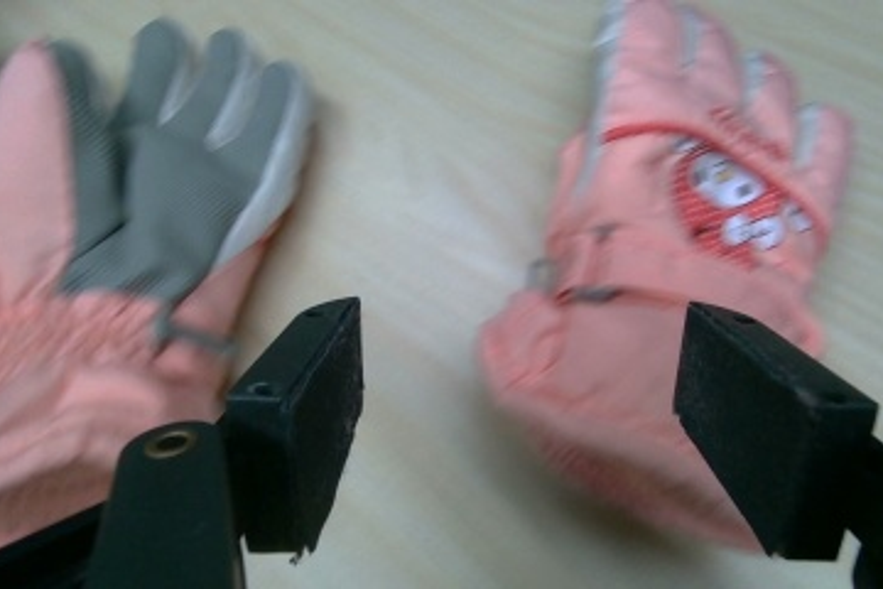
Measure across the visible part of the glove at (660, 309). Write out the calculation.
True size ≈ 14.9 cm
Edge pixels: (601, 497), (739, 62)
Apparent size = √((739 − 601)² + (497 − 62)²) = 456 px
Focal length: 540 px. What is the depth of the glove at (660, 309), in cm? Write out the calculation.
Depth = focal length × true size / apparent size = 540 × 14.9 / 456 = 17.6 cm
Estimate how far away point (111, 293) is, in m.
0.167
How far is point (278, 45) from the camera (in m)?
0.269
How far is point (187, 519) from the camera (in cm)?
5.3
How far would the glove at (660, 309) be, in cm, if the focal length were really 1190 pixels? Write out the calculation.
Depth = focal length × true size / apparent size = 1190 × 14.9 / 456 = 38.9 cm
